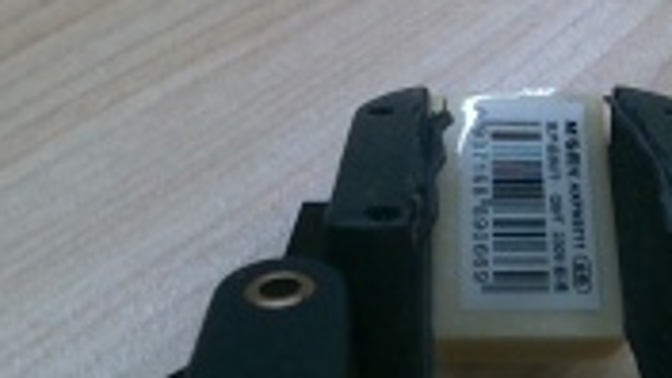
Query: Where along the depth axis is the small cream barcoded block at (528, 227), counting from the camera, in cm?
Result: 9.5 centimetres
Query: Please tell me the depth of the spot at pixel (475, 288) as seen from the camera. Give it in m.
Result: 0.092 metres
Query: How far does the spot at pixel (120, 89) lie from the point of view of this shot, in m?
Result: 0.142 metres
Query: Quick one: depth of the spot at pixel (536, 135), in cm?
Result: 10.2 centimetres
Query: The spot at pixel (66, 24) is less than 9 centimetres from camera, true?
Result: no
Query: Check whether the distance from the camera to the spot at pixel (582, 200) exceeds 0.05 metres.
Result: yes
